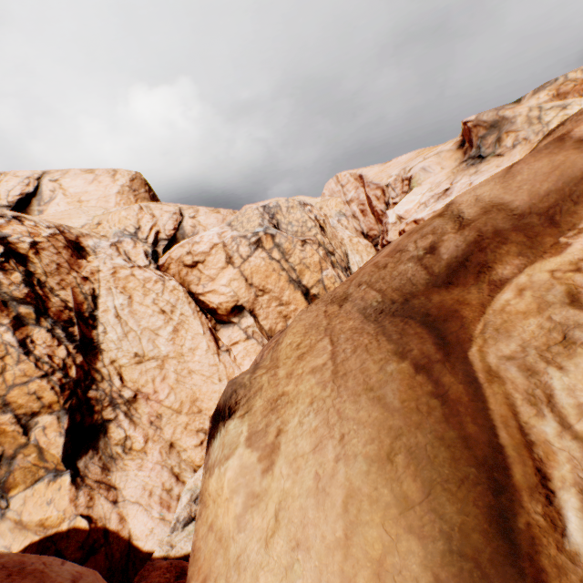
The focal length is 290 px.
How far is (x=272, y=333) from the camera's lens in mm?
31094

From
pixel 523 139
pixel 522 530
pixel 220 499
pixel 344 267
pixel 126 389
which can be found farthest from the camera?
pixel 344 267

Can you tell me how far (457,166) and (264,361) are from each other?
38.0 metres

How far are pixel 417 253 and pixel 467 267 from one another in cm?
95

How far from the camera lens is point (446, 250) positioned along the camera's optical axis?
4336 millimetres

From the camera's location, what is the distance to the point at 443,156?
3562cm

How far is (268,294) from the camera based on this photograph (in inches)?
1233

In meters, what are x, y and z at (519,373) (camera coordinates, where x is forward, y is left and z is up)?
(2.59, -2.03, -0.73)

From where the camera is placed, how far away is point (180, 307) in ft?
89.7

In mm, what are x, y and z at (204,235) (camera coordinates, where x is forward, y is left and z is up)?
(31578, 9424, 6069)

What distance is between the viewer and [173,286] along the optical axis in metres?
28.0

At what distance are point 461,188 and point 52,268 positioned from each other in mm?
35461

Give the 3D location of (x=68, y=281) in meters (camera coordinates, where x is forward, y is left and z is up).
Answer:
(21.33, 16.30, 0.70)

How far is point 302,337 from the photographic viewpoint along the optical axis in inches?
165

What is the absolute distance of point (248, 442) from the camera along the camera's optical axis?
9.53 feet

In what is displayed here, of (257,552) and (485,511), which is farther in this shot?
(257,552)

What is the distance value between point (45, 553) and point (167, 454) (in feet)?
22.8

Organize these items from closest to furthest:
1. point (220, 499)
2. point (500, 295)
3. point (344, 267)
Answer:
point (220, 499), point (500, 295), point (344, 267)

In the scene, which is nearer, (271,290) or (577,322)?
(577,322)

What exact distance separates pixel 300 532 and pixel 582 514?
5.82 feet

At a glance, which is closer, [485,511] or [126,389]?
[485,511]

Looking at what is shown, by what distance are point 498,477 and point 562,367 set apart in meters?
1.24

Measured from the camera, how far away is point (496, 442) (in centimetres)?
218
